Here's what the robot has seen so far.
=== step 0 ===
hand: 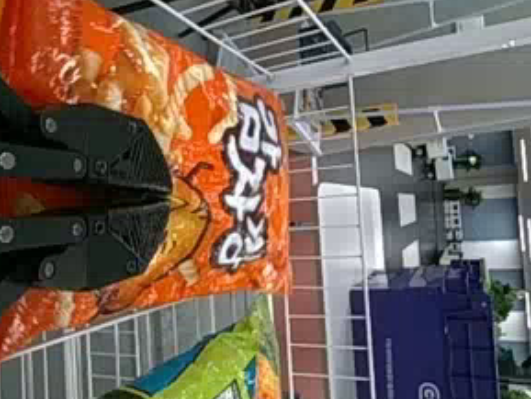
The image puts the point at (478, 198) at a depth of 927 cm.
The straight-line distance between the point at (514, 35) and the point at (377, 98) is 181 cm.
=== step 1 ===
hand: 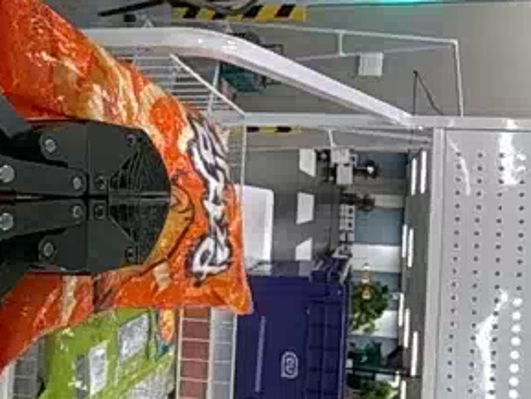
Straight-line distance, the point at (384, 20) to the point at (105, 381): 222 cm.
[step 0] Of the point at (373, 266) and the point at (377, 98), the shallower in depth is the point at (373, 266).
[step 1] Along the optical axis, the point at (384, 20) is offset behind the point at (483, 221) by 164 cm.
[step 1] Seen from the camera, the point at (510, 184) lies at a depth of 45 cm.
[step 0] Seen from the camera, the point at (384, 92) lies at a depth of 198 cm.
